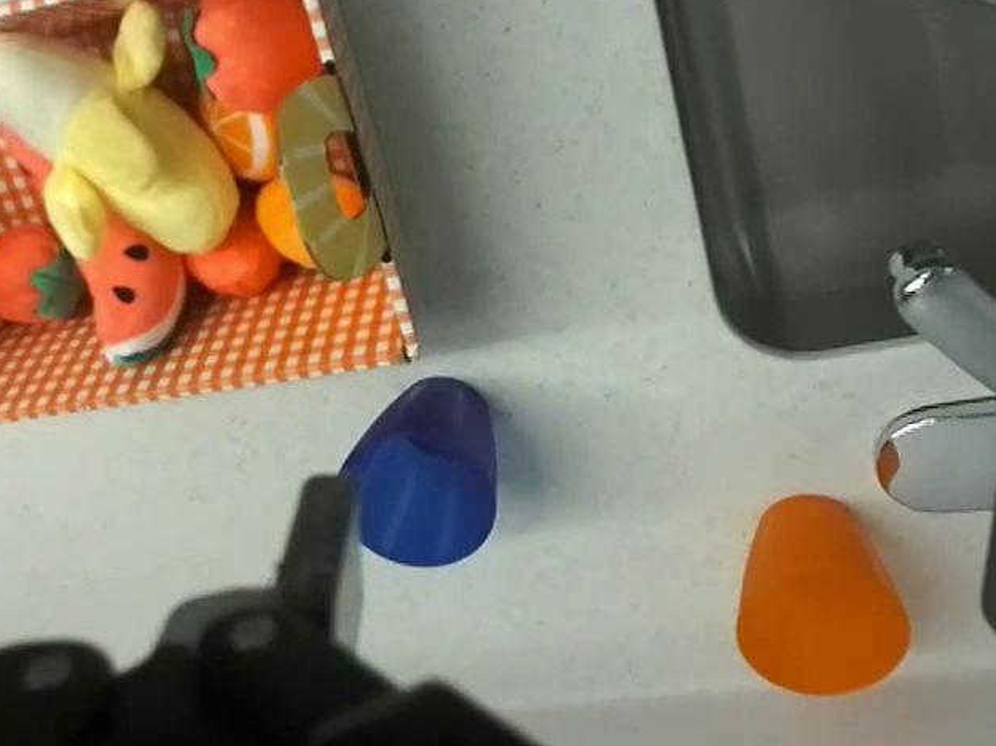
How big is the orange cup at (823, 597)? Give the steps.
Physical span ≈ 10.1 cm
Edges: (823, 494), (823, 697)
Span in the image = 697 - 494 = 203 px
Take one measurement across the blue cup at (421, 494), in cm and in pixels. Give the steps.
Physical span ≈ 9.1 cm
Edges: (411, 386), (429, 568)
Span in the image = sqrt((429 - 411)^2 + (568 - 386)^2) = 183 px
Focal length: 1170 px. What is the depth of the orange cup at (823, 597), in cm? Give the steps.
Depth = focal length * physical span / span in the image = 1170 * 10.1 / 203 = 58.2 cm
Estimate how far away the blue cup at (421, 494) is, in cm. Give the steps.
Depth = focal length * physical span / span in the image = 1170 * 9.1 / 183 = 58.2 cm
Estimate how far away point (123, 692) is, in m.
0.11
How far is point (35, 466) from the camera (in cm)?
69.5
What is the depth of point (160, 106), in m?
0.50
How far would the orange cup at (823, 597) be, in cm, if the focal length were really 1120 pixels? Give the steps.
Depth = focal length * physical span / span in the image = 1120 * 10.1 / 203 = 55.7 cm
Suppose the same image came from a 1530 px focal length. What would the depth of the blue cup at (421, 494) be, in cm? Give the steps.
Depth = focal length * physical span / span in the image = 1530 * 9.1 / 183 = 76.1 cm
